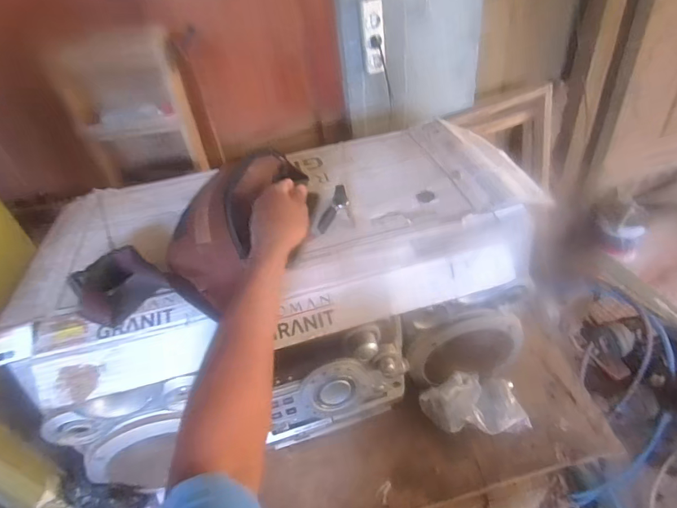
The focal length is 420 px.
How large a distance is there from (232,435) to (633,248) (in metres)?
1.88

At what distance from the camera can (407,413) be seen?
2.455 ft

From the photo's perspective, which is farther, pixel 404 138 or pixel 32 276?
pixel 404 138

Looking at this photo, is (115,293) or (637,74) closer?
(115,293)

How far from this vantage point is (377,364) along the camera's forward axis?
23.75 inches

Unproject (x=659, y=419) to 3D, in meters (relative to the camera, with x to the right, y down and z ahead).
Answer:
(0.805, 0.412, 1.058)

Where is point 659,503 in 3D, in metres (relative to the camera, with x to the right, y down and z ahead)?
(0.804, 0.620, 1.071)

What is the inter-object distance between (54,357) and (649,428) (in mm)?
1323

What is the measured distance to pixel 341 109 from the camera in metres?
1.28

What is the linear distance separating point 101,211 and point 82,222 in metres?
0.03

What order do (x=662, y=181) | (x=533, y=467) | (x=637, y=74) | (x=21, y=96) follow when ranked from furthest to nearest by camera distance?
(x=662, y=181) → (x=637, y=74) → (x=21, y=96) → (x=533, y=467)

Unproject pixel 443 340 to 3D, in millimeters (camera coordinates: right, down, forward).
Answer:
(165, 133, 663)

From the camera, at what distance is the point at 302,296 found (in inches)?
21.30

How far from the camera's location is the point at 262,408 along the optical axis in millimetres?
400

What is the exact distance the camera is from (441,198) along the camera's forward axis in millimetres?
638

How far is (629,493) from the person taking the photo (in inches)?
43.77

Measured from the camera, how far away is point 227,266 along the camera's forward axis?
532mm

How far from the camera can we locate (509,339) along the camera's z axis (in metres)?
0.69

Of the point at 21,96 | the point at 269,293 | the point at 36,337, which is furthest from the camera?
the point at 21,96

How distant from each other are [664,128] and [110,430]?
2287 mm

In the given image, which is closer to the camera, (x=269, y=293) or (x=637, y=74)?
(x=269, y=293)

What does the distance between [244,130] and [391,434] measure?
2.987 feet

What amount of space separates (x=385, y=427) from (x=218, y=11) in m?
1.03
